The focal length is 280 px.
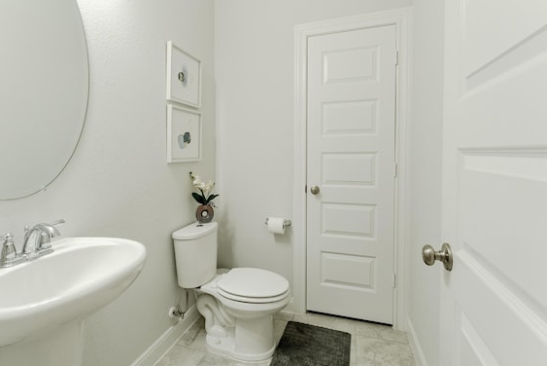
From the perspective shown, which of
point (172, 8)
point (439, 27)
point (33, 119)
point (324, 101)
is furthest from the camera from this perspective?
point (324, 101)

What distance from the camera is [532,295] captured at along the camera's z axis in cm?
41

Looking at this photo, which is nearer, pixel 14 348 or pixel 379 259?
pixel 14 348

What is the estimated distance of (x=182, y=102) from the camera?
1.76 meters

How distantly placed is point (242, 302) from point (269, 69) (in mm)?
1599

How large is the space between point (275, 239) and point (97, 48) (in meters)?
1.61

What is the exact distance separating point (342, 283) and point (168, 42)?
197 centimetres

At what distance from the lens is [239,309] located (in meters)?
1.55

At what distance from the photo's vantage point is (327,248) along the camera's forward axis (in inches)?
81.4

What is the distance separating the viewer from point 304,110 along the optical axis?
202 centimetres

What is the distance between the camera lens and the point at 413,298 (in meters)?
1.81

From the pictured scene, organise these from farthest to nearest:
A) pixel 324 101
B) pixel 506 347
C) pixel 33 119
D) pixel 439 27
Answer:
pixel 324 101 > pixel 439 27 > pixel 33 119 > pixel 506 347

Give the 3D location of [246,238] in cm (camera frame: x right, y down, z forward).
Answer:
(-22, 44, 223)

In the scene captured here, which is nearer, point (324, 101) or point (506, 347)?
point (506, 347)

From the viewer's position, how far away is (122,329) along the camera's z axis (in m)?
1.38

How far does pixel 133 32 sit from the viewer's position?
4.57 feet

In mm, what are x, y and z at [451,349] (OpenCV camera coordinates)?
(445, 417, 725)

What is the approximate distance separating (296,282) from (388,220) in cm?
80

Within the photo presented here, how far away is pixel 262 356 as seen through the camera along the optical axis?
65.0 inches

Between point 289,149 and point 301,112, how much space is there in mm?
280

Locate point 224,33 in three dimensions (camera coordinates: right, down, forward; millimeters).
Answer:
(-382, -1169, 2178)

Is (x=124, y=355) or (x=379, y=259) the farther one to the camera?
(x=379, y=259)

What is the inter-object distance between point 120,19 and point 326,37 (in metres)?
1.30
